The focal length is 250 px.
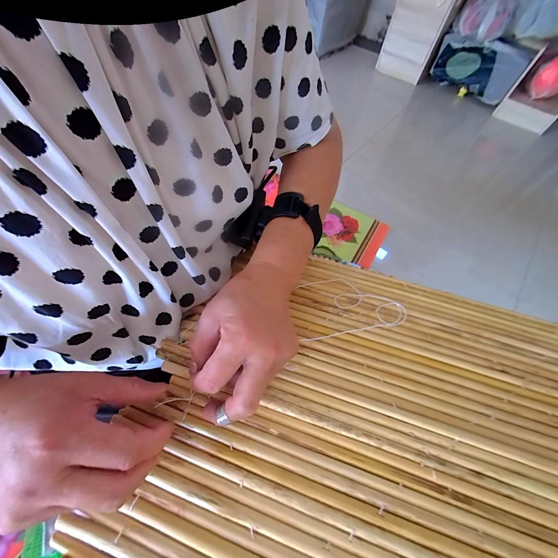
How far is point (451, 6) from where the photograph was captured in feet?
3.46

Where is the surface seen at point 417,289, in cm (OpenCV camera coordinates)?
(18.4, 1.4, 33.2)

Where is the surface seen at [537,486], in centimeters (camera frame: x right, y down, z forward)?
(21.1, 16.9, 20.4)

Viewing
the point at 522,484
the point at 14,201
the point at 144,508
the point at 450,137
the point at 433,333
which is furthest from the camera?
the point at 450,137

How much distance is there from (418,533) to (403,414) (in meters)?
0.08

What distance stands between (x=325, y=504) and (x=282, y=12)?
1.246 ft

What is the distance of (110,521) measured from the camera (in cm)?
17.4

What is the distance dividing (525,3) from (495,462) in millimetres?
1600

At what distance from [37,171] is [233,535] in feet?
0.85

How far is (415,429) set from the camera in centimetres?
22.4

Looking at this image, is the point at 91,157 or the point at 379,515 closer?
the point at 91,157

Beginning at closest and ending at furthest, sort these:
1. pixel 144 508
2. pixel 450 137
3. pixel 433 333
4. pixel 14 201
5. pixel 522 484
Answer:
pixel 14 201
pixel 144 508
pixel 522 484
pixel 433 333
pixel 450 137

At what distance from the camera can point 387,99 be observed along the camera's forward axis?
1432 millimetres

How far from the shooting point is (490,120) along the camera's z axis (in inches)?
50.31

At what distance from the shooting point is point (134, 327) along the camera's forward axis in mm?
246

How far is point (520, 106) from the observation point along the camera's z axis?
112.7cm

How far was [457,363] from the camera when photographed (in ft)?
0.89

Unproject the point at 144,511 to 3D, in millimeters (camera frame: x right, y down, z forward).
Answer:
(-96, 167, 179)

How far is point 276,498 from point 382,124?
72.57 inches

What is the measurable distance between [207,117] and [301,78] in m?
0.12

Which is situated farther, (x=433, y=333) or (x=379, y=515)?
(x=433, y=333)

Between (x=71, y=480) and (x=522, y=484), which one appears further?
(x=522, y=484)

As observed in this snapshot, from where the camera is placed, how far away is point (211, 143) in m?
0.20
